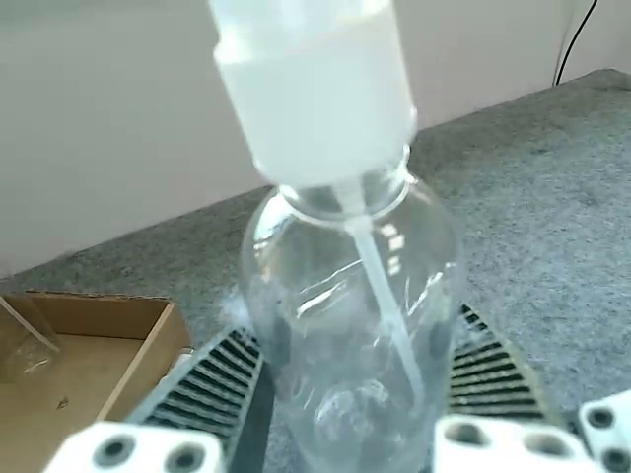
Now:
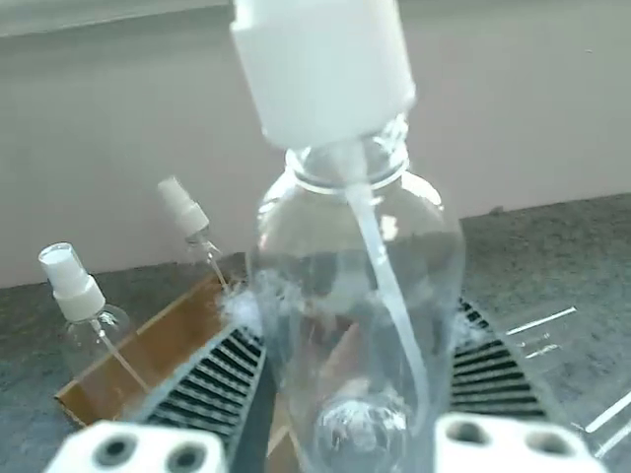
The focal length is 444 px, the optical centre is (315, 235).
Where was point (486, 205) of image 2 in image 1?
hidden
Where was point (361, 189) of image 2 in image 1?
moved
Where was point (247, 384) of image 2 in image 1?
on the gripper
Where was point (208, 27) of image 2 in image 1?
out of view
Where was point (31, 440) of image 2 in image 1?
out of view
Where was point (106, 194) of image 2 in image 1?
out of view
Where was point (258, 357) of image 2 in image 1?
on the gripper
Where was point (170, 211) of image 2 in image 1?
out of view
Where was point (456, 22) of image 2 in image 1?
out of view
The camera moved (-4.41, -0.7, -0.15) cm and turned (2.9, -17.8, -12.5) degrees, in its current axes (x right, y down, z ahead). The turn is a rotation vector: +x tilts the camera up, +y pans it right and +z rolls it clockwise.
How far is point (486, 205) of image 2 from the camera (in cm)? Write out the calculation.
Match in image 1: hidden, so can't triangulate
Depth by eye: about 49.0 cm
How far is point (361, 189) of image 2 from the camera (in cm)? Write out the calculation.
Match in image 1: it moved, so can't triangulate
Depth by eye: about 8.3 cm
